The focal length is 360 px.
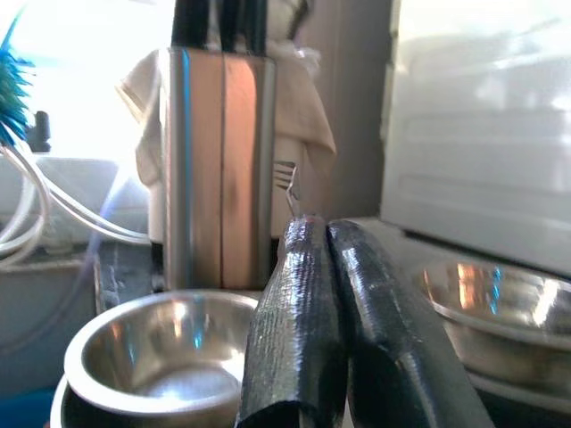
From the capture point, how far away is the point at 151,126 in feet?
1.315

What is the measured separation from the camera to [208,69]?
0.331m

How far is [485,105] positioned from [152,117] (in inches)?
15.52

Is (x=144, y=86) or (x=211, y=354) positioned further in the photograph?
(x=144, y=86)

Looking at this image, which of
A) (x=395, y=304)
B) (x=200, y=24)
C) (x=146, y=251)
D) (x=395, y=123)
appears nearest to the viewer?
(x=395, y=304)

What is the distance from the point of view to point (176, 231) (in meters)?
0.345

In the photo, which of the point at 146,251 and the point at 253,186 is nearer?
the point at 253,186

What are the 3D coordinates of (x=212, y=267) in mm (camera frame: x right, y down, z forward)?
(-74, 57, 353)

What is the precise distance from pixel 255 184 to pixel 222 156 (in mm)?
42

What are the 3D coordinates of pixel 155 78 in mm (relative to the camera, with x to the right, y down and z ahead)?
(-157, -156, 423)

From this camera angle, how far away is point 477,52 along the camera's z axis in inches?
17.11

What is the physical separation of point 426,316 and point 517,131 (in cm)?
42.6

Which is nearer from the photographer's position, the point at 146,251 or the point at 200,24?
the point at 200,24

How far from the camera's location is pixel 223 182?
0.344 m

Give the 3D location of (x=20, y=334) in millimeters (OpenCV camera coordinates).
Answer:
(-329, 155, 435)

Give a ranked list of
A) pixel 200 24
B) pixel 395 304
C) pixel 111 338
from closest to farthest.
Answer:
pixel 395 304 < pixel 111 338 < pixel 200 24

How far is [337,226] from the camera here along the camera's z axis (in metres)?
0.087

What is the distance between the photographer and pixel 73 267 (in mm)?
446

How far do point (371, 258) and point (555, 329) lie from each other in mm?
276

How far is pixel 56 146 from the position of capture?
48.3 centimetres

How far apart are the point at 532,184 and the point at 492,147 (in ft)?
0.207

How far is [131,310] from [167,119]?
0.182m

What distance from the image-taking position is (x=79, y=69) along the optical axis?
49.8 cm
